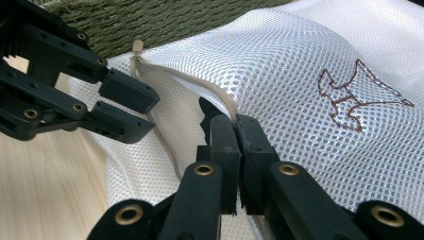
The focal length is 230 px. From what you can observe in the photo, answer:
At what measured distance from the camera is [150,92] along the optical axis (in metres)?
0.179

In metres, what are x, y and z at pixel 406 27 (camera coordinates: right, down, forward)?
(0.257, -0.123, 0.303)

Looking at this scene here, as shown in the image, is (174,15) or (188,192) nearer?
(188,192)

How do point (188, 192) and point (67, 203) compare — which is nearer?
point (188, 192)

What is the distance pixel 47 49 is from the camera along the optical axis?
0.470ft

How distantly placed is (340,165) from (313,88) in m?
0.056

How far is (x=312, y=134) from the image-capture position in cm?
15.4

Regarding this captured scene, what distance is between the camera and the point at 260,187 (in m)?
0.081

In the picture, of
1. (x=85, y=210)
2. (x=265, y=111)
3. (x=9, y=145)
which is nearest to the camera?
(x=265, y=111)

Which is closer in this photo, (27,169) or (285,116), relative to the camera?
(285,116)

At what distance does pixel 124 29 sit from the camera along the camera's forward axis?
24.5 cm

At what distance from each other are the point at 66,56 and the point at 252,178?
0.143 meters

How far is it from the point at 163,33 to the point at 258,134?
22.8cm

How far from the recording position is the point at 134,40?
260 millimetres

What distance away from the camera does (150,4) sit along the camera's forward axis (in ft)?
0.790

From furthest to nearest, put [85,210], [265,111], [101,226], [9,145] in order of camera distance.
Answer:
[9,145] > [85,210] > [265,111] > [101,226]

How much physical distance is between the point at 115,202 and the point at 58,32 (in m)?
0.144

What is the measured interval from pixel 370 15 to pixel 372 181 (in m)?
0.277

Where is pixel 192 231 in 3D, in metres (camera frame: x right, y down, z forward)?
(-0.004, 0.024, 0.050)

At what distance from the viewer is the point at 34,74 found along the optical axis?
0.153 metres

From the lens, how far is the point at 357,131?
162mm

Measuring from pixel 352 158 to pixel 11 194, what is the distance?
0.306 metres

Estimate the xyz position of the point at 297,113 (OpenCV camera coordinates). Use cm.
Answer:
(5.9, -0.4, 15.8)
